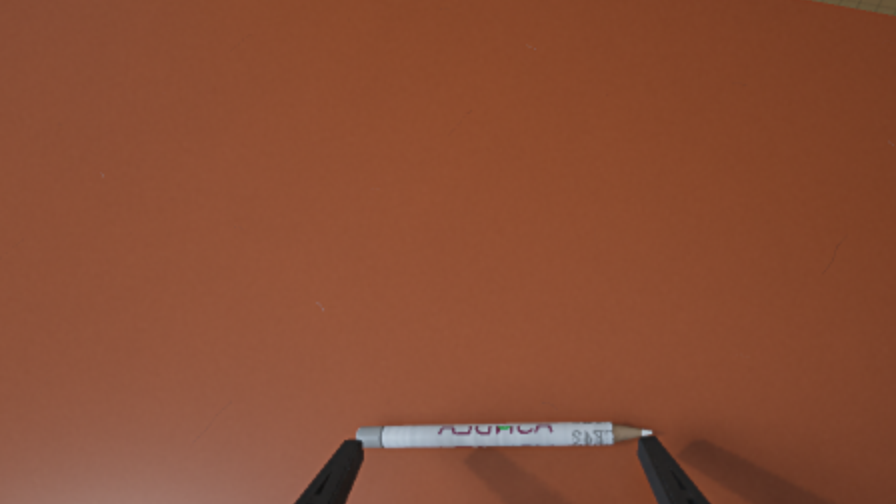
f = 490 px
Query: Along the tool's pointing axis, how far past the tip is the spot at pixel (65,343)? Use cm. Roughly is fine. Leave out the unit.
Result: 9
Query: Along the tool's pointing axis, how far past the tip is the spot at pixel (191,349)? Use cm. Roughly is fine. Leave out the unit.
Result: 7
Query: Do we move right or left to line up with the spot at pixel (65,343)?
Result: left
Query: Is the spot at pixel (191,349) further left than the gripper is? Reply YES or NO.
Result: YES.
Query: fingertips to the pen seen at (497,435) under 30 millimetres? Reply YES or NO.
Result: YES.
